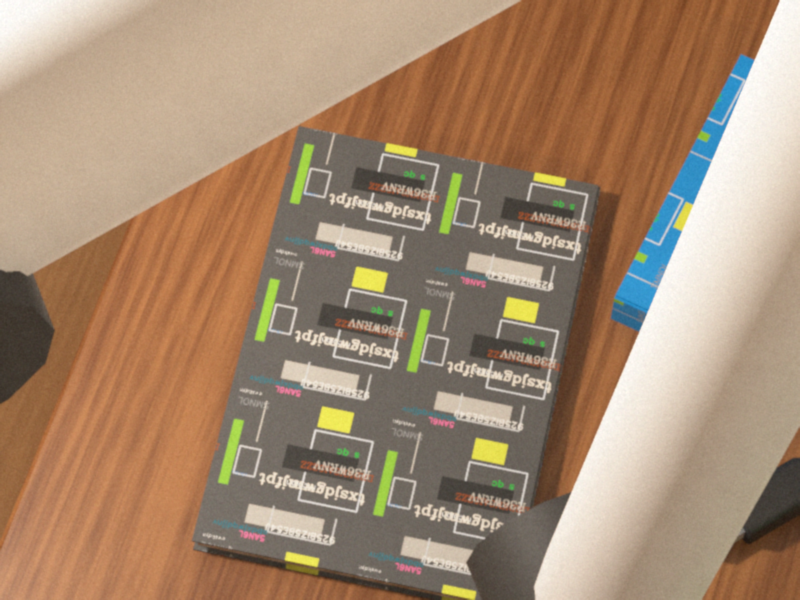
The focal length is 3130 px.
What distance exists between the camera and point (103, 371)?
47.20 inches

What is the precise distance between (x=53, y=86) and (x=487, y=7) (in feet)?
0.266

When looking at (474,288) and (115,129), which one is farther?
(474,288)

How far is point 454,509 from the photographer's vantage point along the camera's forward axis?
1.166 meters

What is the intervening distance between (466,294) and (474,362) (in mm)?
28

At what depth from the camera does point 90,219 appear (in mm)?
591

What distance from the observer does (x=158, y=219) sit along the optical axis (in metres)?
1.225

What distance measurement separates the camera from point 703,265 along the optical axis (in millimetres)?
753

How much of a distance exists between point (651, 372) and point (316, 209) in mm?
420

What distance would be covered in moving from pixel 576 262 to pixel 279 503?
150 millimetres

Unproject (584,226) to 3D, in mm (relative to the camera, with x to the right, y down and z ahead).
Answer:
(71, -28, 1213)

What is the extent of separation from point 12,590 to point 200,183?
7.10 inches

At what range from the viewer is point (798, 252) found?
717 mm

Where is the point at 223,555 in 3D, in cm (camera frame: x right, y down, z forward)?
(-6.6, 9.5, 116.8)

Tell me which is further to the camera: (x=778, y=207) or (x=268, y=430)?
(x=268, y=430)

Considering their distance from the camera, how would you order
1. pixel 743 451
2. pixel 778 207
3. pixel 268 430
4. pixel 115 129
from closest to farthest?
pixel 115 129 < pixel 778 207 < pixel 743 451 < pixel 268 430

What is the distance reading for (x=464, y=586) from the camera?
3.786ft

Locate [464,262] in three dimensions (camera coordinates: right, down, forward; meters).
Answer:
(0.025, -0.014, 1.207)

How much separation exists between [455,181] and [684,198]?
3.52 inches

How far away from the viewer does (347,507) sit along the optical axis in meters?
1.166

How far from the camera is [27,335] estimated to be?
611 millimetres

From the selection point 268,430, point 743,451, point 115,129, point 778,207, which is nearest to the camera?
point 115,129

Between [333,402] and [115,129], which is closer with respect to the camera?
[115,129]
